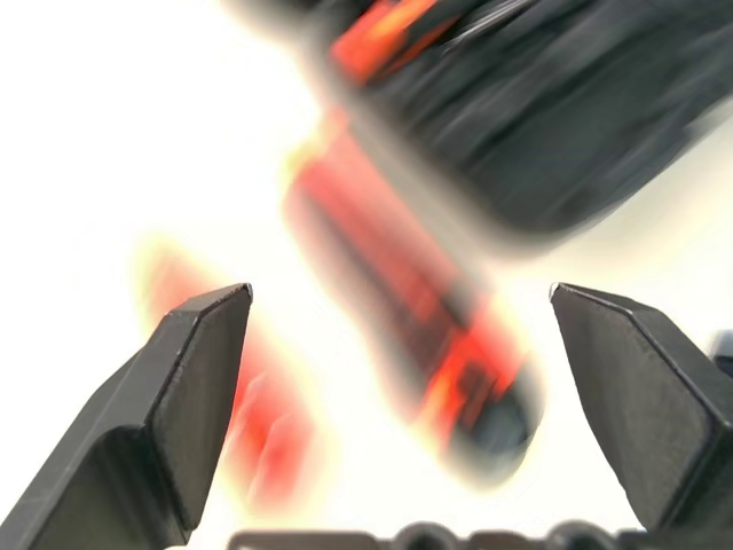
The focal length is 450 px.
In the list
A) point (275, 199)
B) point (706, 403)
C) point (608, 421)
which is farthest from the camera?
point (275, 199)

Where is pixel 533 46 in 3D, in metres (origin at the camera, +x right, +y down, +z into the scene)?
(0.075, -0.104, 0.202)

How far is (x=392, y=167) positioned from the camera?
17.3 centimetres

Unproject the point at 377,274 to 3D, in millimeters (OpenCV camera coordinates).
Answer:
(3, -1, 153)

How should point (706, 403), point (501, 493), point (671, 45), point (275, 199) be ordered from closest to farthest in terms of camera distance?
point (706, 403) → point (501, 493) → point (275, 199) → point (671, 45)

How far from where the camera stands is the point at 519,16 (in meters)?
0.21

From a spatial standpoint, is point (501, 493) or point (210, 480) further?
point (501, 493)

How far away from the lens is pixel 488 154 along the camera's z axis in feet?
0.59

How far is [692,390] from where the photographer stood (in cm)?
6.1

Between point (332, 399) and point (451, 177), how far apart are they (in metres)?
0.09

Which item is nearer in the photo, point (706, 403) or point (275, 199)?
point (706, 403)

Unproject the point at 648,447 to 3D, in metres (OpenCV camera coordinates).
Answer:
(0.043, 0.026, 0.069)

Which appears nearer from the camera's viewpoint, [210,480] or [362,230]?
[210,480]

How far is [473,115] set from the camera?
0.574 ft

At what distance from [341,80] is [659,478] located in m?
0.17

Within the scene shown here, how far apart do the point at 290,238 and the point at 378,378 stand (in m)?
0.06

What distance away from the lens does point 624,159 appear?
0.18 m

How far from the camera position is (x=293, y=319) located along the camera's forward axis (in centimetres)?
15.7

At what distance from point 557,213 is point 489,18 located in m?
0.10

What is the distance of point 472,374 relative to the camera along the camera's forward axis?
0.462 ft

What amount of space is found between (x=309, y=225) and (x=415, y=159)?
0.05 metres

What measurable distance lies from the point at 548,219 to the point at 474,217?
27 millimetres

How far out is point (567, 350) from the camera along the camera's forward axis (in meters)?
0.10
